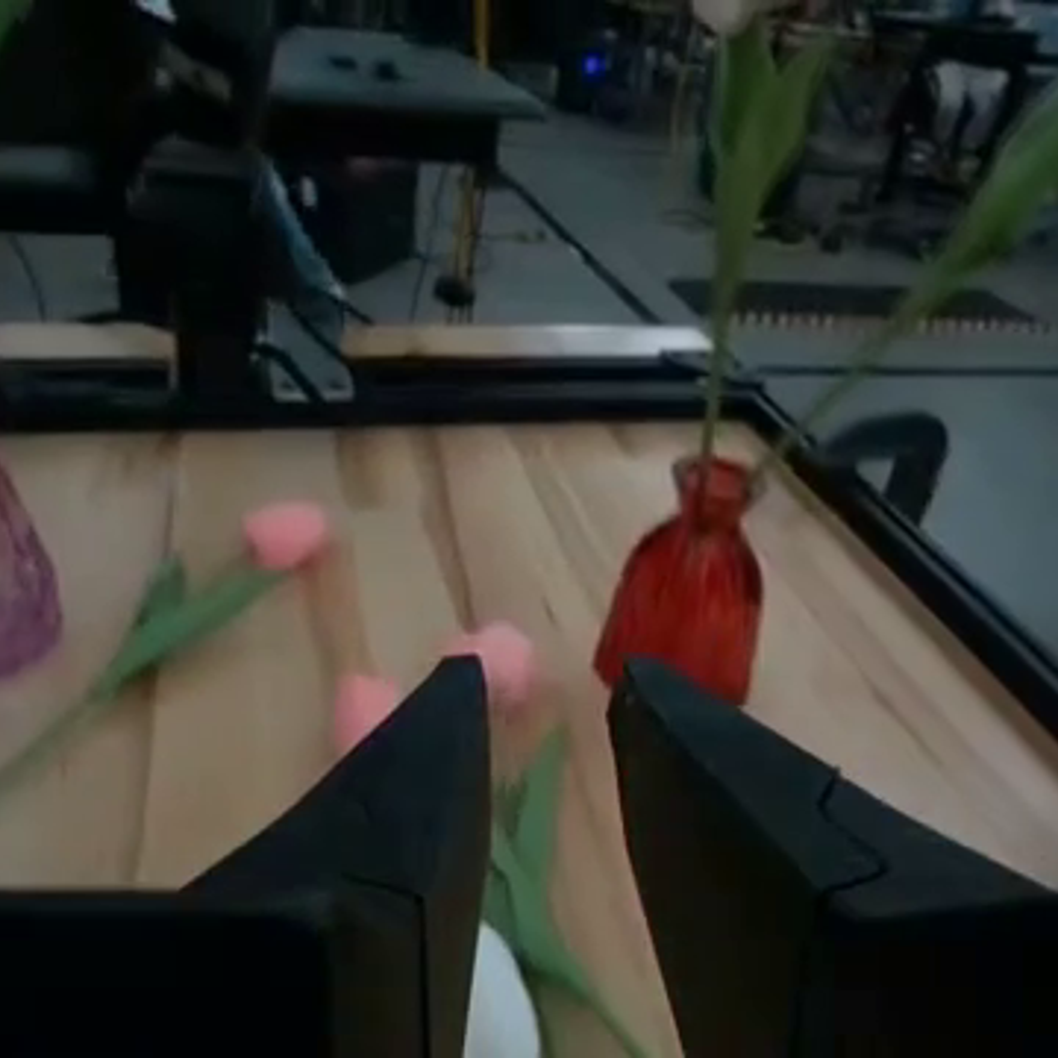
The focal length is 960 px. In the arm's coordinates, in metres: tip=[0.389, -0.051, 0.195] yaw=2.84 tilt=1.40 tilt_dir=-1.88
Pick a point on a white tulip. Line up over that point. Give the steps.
White tulip: at (501, 983)
Where the gripper would land: below the image
Error right in the image ~ 0.010 m
Error up in the image ~ 0.088 m
Image right, in the arm's axes = (cos(yaw), sin(yaw)) = (cos(2.84), sin(2.84)) = (-0.955, 0.297)
Image up, in the arm's axes = (-sin(yaw), cos(yaw)) = (-0.297, -0.955)
Move = error right * image right + error up * image up = 0.010 * (-0.955, 0.297) + 0.088 * (-0.297, -0.955) = (-0.036, -0.081) m
New position = tip + move = (0.389, -0.051) + (-0.036, -0.081) = (0.353, -0.132) m
Distance to move = sqrt((-0.036)**2 + (-0.081)**2) = 0.089 m
Already lined up (within 0.02 m)? 0.089 >= 0.02, so no
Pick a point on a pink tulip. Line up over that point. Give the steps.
Pink tulip: at (501, 645)
Where the gripper would land: below the image
Error right in the image ~ 0.014 m
Error up in the image ~ 0.244 m
Image right, in the arm's axes = (cos(yaw), sin(yaw)) = (cos(2.84), sin(2.84)) = (-0.955, 0.297)
Image up, in the arm's axes = (-sin(yaw), cos(yaw)) = (-0.297, -0.955)
Move = error right * image right + error up * image up = 0.014 * (-0.955, 0.297) + 0.244 * (-0.297, -0.955) = (-0.086, -0.229) m
New position = tip + move = (0.389, -0.051) + (-0.086, -0.229) = (0.303, -0.280) m
Distance to move = sqrt((-0.086)**2 + (-0.229)**2) = 0.245 m
Already lined up (within 0.02 m)? 0.245 >= 0.02, so no
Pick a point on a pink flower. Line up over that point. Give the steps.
Pink flower: at (286, 527)
Where the gripper would land: below the image
Error right in the image ~ -0.091 m
Error up in the image ~ 0.325 m
Image right, in the arm's axes = (cos(yaw), sin(yaw)) = (cos(2.84), sin(2.84)) = (-0.955, 0.297)
Image up, in the arm's axes = (-sin(yaw), cos(yaw)) = (-0.297, -0.955)
Move = error right * image right + error up * image up = -0.091 * (-0.955, 0.297) + 0.325 * (-0.297, -0.955) = (-0.010, -0.337) m
New position = tip + move = (0.389, -0.051) + (-0.010, -0.337) = (0.379, -0.388) m
Distance to move = sqrt((-0.010)**2 + (-0.337)**2) = 0.337 m
Already lined up (within 0.02 m)? 0.337 >= 0.02, so no
